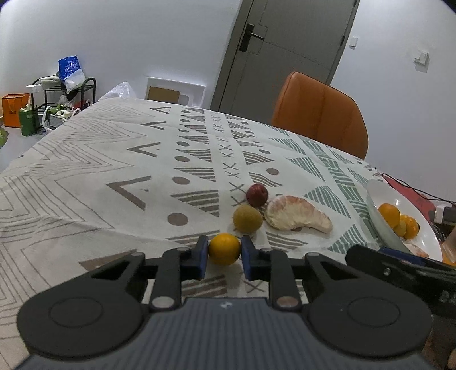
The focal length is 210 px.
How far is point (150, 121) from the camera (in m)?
0.33
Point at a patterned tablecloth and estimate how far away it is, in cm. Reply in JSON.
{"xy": [120, 159], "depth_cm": 22.4}
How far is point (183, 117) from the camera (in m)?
0.37
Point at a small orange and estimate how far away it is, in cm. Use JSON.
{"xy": [224, 248], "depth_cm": 12.9}
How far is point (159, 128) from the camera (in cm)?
31.2
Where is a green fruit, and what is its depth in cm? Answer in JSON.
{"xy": [247, 219], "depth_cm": 19.0}
